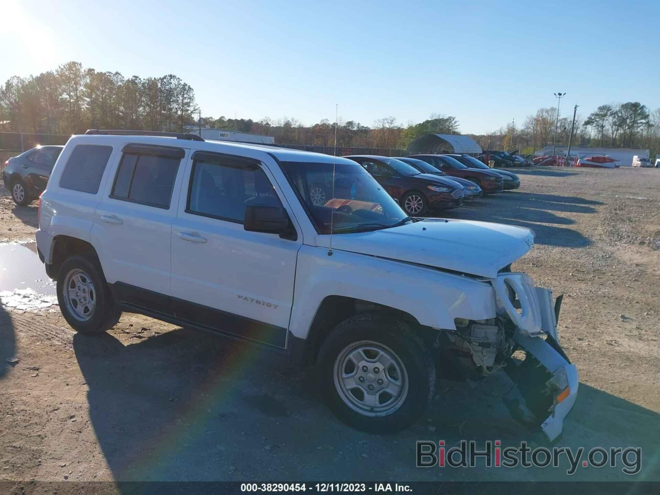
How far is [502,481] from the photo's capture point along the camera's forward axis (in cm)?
332

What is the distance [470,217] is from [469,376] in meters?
11.5

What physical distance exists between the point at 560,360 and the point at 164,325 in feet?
14.2

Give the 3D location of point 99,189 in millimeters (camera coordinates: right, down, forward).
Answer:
(-2371, -593, 5156)

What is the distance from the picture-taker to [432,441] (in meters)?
3.71

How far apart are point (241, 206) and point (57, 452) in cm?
225

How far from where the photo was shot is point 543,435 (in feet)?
12.1

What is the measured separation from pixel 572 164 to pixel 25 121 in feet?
216

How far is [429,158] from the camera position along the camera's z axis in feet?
69.7

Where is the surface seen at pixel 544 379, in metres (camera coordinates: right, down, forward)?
(1.52, 0.93, 3.54)

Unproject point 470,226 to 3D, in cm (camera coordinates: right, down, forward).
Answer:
(126, -19, 450)

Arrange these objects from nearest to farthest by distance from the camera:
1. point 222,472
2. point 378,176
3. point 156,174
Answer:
point 222,472, point 156,174, point 378,176

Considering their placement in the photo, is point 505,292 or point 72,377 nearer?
point 505,292

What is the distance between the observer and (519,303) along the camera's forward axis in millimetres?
3521

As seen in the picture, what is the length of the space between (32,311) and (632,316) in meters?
7.59

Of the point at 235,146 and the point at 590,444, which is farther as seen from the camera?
the point at 235,146

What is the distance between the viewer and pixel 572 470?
3.48m

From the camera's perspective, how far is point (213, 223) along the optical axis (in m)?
4.34

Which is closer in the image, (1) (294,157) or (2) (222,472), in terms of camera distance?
(2) (222,472)

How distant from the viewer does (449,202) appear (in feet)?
45.9

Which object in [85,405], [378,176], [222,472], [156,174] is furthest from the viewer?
[378,176]

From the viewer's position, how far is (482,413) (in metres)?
4.17

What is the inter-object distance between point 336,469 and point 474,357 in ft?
4.04
